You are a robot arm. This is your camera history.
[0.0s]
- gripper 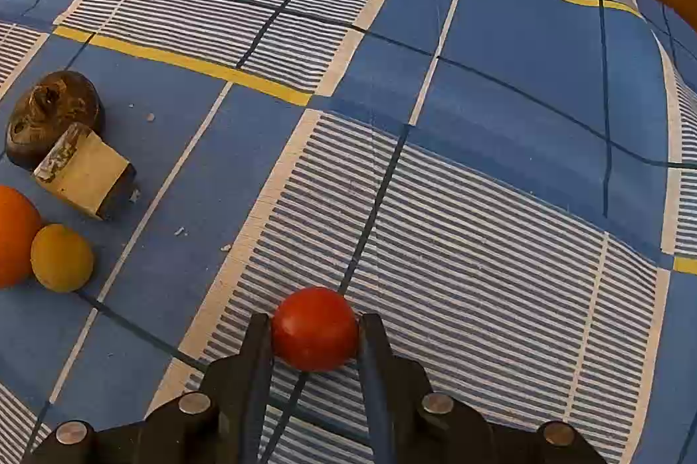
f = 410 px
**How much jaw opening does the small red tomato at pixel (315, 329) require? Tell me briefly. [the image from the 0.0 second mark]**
I'd estimate 25 mm.

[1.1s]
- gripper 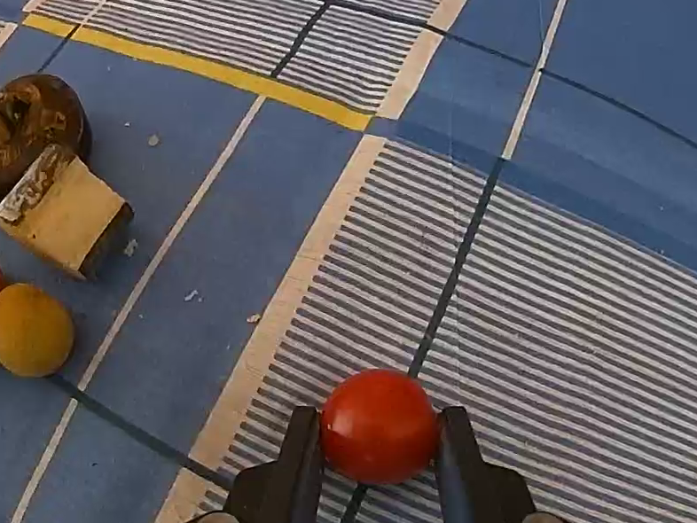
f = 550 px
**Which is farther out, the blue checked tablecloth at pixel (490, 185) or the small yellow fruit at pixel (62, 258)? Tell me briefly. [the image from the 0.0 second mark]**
The blue checked tablecloth, it's more distant.

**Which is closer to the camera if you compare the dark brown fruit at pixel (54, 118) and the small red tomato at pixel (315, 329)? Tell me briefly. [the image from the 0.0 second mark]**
Looks like the small red tomato.

